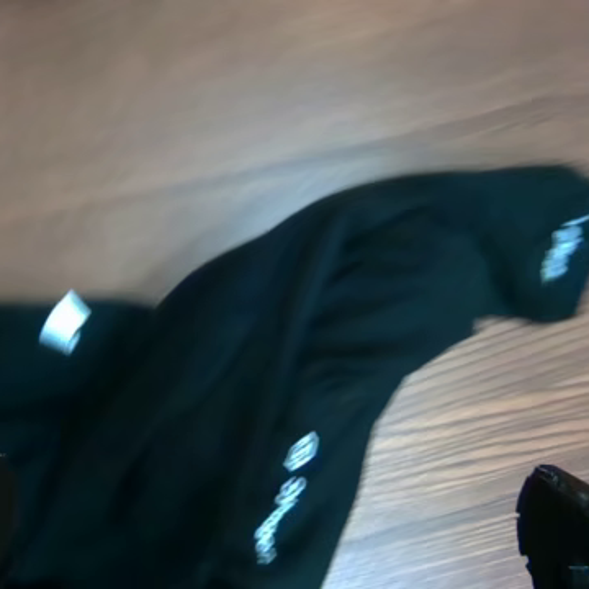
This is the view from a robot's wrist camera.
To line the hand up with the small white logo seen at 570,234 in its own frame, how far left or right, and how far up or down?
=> 22.6 cm right, then 6.3 cm down.
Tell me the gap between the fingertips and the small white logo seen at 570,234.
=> About 39.0 cm.
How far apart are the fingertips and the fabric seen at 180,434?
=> About 27.6 cm.
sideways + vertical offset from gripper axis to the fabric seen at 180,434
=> 6.1 cm left, then 16.9 cm down.
